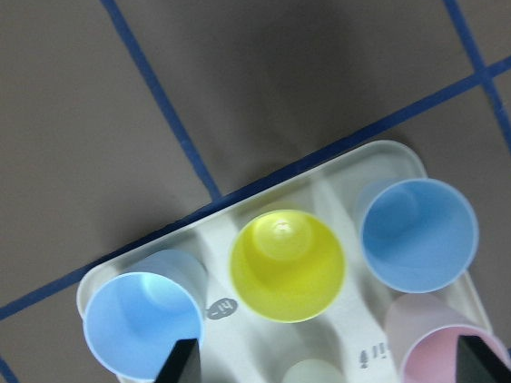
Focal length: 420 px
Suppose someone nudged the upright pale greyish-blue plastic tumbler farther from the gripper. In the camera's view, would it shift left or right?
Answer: right
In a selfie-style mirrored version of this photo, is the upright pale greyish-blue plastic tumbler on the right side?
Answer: no
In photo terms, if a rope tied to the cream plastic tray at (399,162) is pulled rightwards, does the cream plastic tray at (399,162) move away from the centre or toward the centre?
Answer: away from the centre
